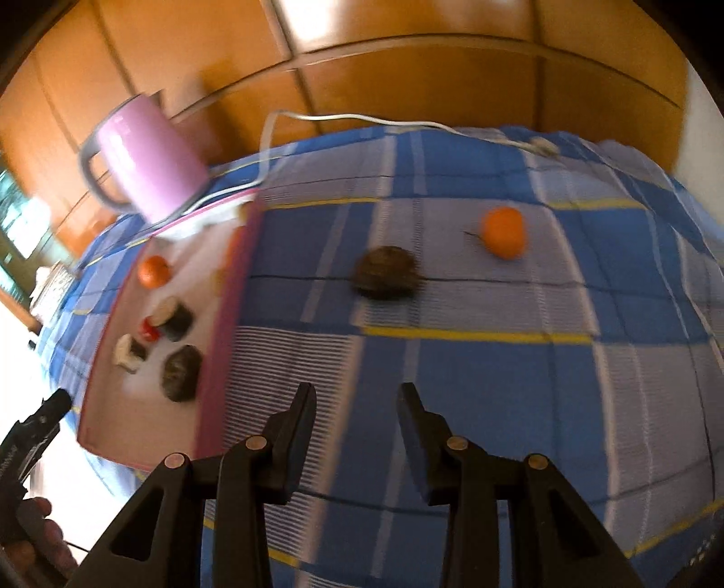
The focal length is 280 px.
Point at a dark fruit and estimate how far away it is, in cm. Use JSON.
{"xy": [385, 272], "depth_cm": 18.2}
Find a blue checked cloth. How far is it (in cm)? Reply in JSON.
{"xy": [498, 385], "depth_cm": 14.4}
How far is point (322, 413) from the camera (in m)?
0.157
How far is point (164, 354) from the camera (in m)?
0.209
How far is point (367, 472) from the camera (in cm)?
13.1
